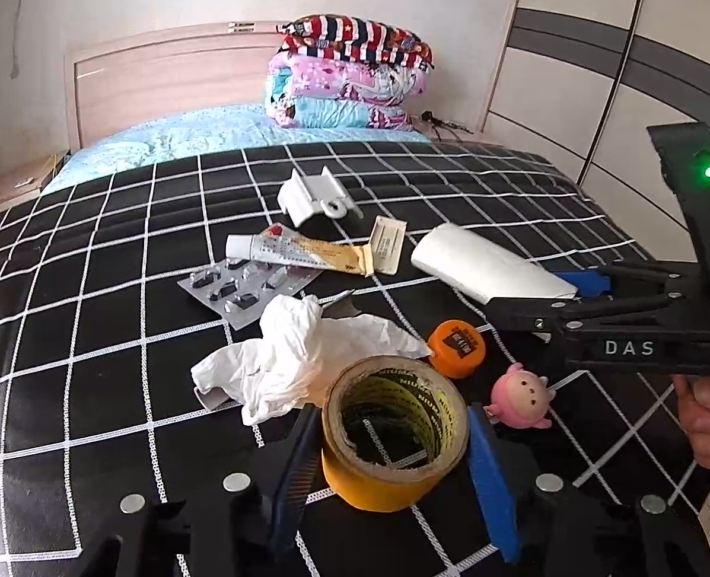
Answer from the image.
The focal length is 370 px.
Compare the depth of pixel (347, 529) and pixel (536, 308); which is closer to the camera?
That would be pixel (347, 529).
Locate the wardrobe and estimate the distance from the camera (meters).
(650, 66), 1.031 m
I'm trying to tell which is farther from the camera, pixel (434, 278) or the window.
This photo doesn't show any window.
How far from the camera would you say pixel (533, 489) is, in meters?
The depth is 0.065 m.
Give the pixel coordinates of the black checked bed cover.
(86, 362)
